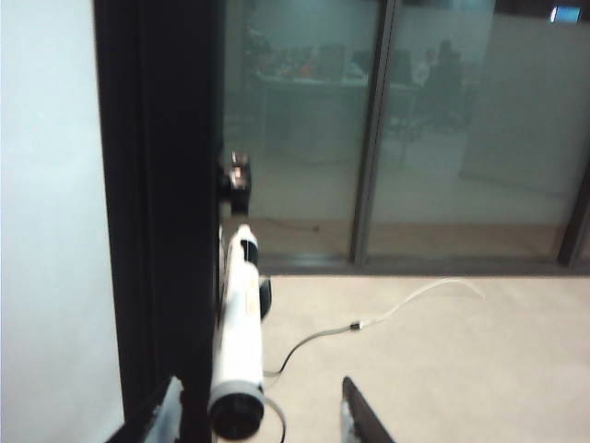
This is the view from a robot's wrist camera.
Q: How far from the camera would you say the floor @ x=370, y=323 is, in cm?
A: Roughly 151 cm.
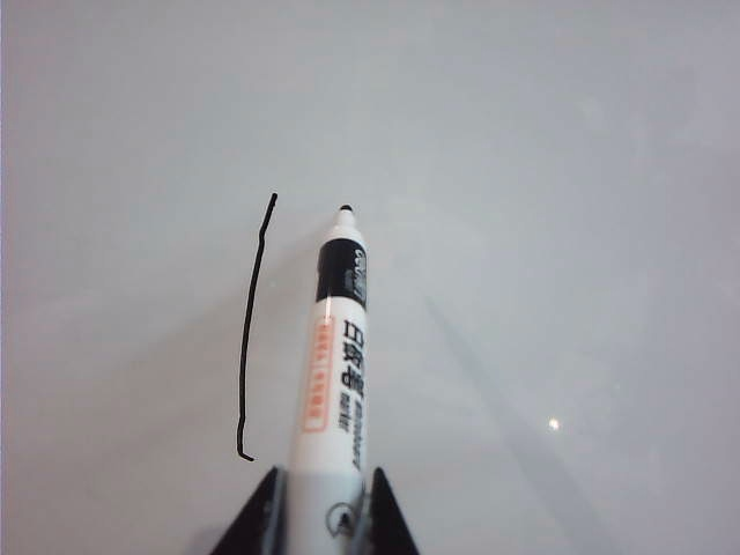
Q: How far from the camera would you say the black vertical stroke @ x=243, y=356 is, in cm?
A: Roughly 24 cm.
